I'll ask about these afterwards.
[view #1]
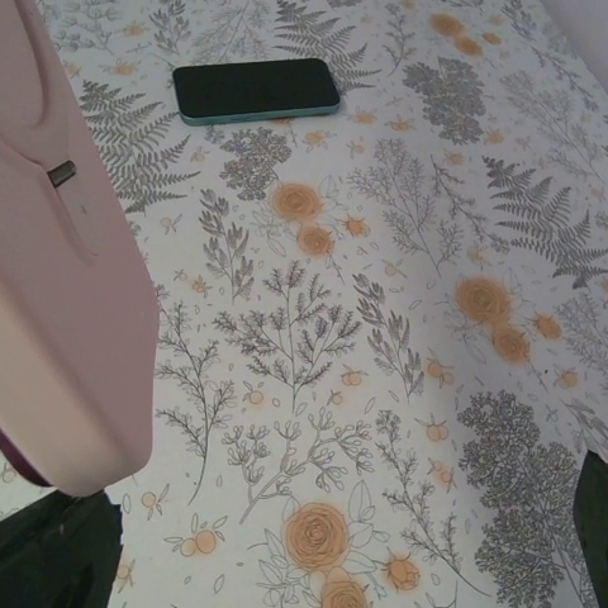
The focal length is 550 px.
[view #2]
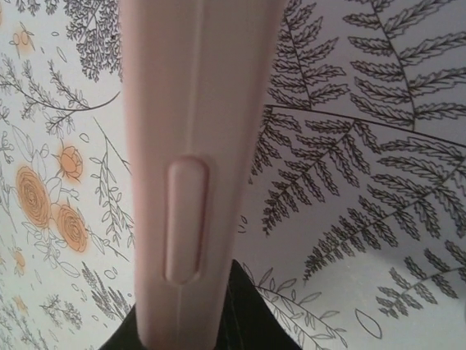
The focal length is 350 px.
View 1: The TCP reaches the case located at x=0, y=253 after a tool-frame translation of 4.5 centimeters left, 4.9 centimeters up and 0.9 centimeters back.
